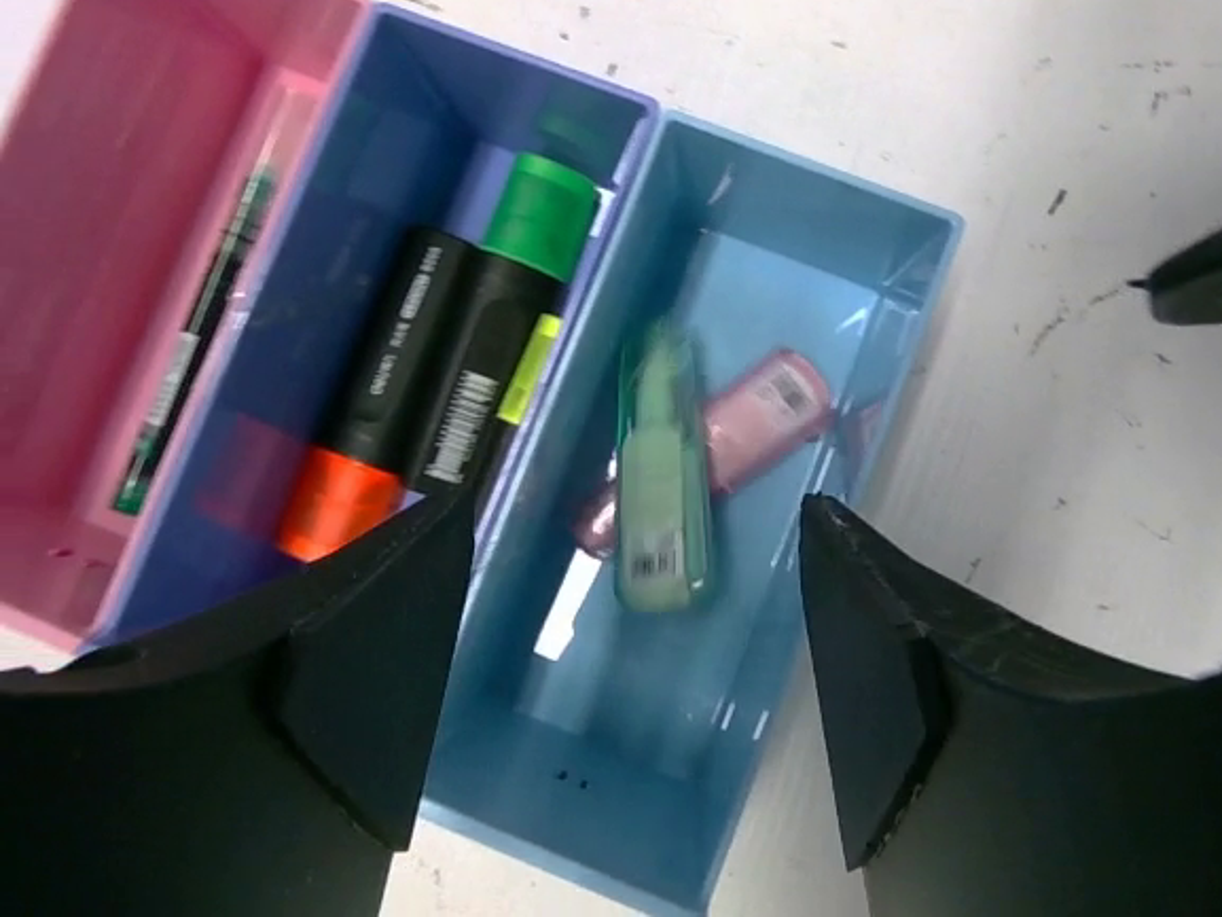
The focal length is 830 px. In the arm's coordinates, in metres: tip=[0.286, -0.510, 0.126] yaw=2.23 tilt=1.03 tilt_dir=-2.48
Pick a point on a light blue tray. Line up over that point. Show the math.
Light blue tray: pixel (615, 812)
Going straight down, the gripper lands at: (648, 519)
Gap right in the image: about -0.008 m
Gap up in the image: about -0.072 m
Image right, in the arm's axes = (cos(yaw), sin(yaw)) = (cos(2.23), sin(2.23)) = (-0.612, 0.790)
Image up, in the arm's axes = (-sin(yaw), cos(yaw)) = (-0.790, -0.612)
Move = gap right * image right + gap up * image up = -0.008 * (-0.612, 0.790) + (-0.072) * (-0.790, -0.612) = (0.062, 0.038) m
New position = tip + move = (0.286, -0.510) + (0.062, 0.038) = (0.348, -0.472) m
Distance to move = sqrt(0.062^2 + 0.038^2) = 0.073 m
Already lined up (within 0.02 m)? 0.073 >= 0.02, so no
